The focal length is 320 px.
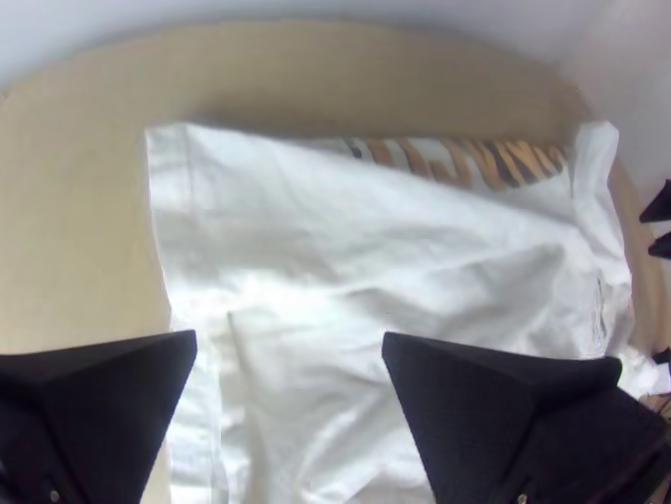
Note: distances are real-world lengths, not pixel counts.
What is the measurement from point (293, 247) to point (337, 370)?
0.090 m

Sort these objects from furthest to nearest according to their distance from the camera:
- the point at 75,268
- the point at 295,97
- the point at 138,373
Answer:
1. the point at 295,97
2. the point at 75,268
3. the point at 138,373

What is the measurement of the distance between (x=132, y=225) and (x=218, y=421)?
15.7cm

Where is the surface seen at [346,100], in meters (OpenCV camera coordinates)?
(0.015, -0.155, 0.305)

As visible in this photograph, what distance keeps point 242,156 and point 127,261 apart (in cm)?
11.6

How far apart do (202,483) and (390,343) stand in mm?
172

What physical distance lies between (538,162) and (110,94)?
499 millimetres

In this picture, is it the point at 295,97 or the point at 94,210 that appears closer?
the point at 94,210

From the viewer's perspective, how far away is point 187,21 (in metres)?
0.394

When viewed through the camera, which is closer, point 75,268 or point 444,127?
point 75,268

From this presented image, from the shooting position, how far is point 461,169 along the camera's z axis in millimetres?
311

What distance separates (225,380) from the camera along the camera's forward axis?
19.2 cm

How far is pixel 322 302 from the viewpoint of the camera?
0.708 feet

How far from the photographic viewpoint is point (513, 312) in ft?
0.865

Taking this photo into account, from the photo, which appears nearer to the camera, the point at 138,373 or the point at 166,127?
the point at 138,373

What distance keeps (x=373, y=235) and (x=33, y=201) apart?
11.82 inches

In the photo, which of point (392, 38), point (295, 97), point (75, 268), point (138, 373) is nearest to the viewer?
point (138, 373)

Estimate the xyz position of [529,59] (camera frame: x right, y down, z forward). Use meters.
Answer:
(0.626, -0.584, 0.727)

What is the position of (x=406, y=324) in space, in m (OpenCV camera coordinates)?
(0.054, 0.053, 0.232)

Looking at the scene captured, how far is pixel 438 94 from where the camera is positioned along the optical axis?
0.354 metres

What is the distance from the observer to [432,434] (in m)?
0.077

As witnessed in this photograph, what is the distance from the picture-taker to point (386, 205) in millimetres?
261

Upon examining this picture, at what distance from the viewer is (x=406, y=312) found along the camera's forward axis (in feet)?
0.774
